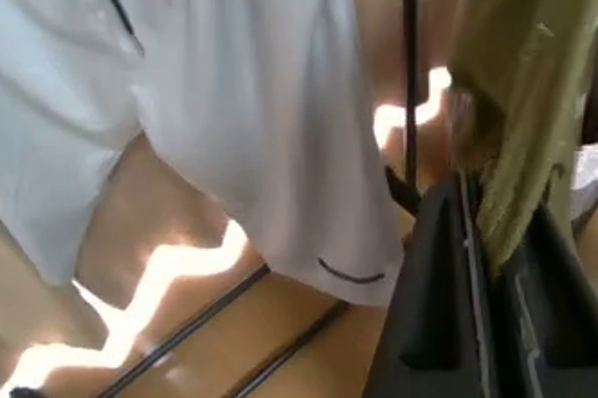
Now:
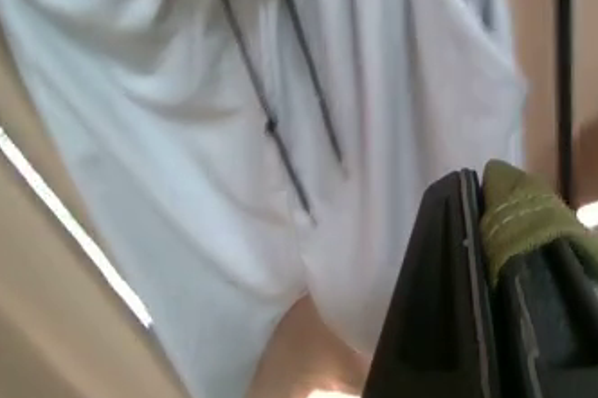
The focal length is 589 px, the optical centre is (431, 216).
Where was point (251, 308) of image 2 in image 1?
[78, 149]
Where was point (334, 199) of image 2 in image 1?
[158, 24]
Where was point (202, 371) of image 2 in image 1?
[27, 214]
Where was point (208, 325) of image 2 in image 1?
[27, 164]
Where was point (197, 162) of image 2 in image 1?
out of view
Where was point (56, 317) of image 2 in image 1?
out of view
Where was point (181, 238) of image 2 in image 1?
out of view
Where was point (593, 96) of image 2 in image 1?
out of view
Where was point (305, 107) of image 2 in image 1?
out of view
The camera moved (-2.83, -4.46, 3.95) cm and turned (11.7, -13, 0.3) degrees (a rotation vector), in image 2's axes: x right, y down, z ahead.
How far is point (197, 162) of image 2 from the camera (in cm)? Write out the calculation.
Match in image 1: out of view, so can't triangulate
Depth: about 62.9 cm
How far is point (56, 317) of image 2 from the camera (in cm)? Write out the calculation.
Match in image 1: out of view, so can't triangulate
Depth: about 67.1 cm
